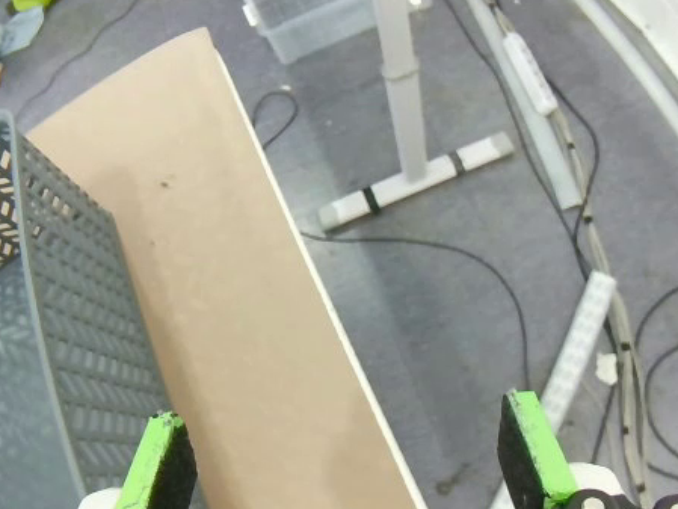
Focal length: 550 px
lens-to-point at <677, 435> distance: 1.01 meters.
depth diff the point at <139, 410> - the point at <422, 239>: -1.01 meters.
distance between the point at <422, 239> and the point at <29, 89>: 1.54 meters.
